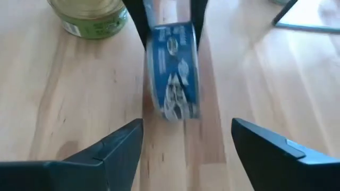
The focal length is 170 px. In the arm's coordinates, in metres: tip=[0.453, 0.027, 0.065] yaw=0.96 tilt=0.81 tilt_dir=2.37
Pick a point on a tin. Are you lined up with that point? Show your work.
Tin: at (172, 74)
Spot straight below the gripper: (172, 144)
Offset right in the picture ≈ -0.012 m
Offset up in the picture ≈ 0.034 m
Picture right, in the arm's axes = (cos(yaw), sin(yaw)) = (cos(0.96), sin(0.96)) = (0.574, 0.819)
Picture up, in the arm's axes = (-sin(yaw), cos(yaw)) = (-0.819, 0.574)
Move = offset right * picture right + offset up * picture up = -0.012 * (0.574, 0.819) + 0.034 * (-0.819, 0.574) = (-0.035, 0.010) m
Target = tip + move = (0.453, 0.027) + (-0.035, 0.010) = (0.418, 0.037) m
Distance to move = sqrt((-0.035)^2 + 0.010^2) = 0.036 m
Lined up (within 0.02 m)? 0.036 >= 0.02, so no
